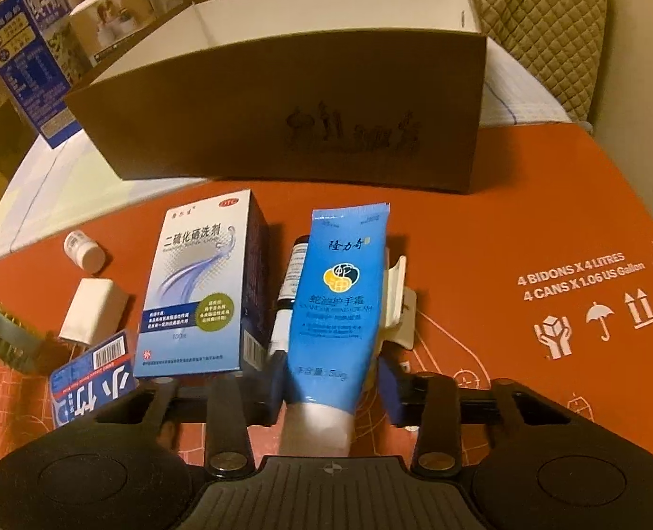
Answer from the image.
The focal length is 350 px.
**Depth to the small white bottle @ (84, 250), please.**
about 25.0cm

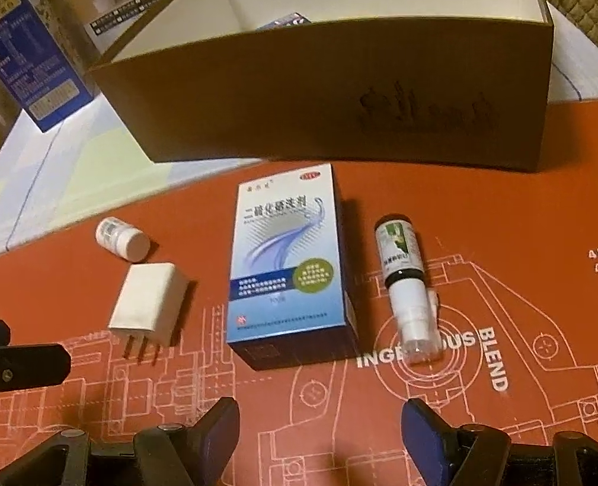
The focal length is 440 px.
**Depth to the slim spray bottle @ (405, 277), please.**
about 24.0cm

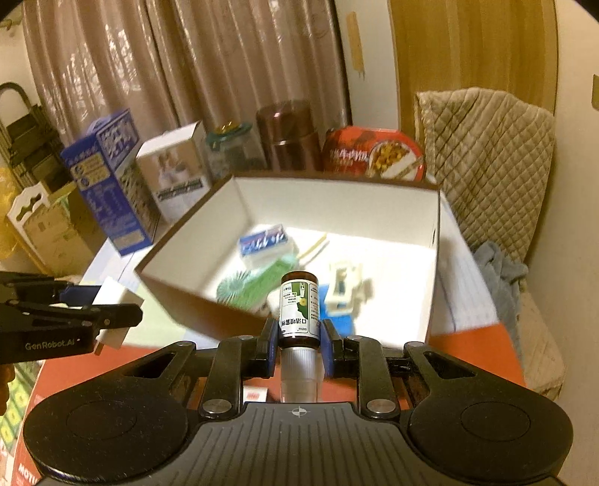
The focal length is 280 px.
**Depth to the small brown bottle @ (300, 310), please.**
about 13.8cm

